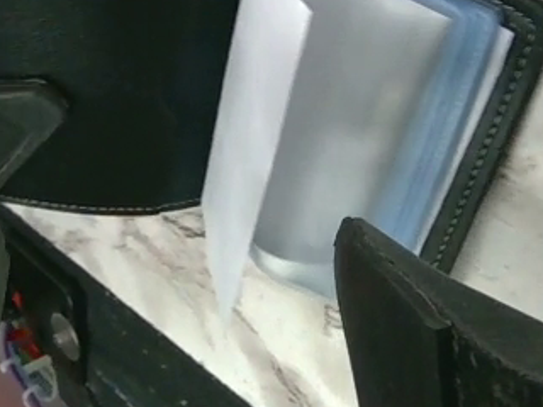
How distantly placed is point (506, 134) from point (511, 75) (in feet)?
0.047

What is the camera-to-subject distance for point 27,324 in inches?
17.96

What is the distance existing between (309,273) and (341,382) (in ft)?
0.159

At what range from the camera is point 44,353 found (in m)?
0.466

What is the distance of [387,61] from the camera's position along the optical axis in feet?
0.582

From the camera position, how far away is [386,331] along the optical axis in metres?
0.115

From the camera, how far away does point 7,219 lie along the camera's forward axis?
0.444 meters

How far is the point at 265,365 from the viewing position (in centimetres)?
28.7

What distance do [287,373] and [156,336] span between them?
0.303 ft

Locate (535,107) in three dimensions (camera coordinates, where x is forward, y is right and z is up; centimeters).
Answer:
(16.8, 5.8, 2.1)

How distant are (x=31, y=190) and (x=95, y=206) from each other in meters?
0.021

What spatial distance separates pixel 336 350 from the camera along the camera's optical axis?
0.251 metres

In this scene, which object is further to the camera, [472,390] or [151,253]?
[151,253]

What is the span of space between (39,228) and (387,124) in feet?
0.920

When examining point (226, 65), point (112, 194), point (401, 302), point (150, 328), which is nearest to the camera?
point (401, 302)

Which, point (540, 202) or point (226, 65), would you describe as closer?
point (540, 202)

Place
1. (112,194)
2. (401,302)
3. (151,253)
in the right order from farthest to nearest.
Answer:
(151,253)
(112,194)
(401,302)

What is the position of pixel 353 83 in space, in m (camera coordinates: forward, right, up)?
(0.183, 0.020, 0.030)

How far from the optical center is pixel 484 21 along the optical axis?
0.540ft

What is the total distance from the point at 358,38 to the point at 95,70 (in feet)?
0.237

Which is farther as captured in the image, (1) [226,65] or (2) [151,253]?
(2) [151,253]

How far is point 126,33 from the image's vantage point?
0.192 metres

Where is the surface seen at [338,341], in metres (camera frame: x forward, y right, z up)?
(0.249, 0.021, -0.045)
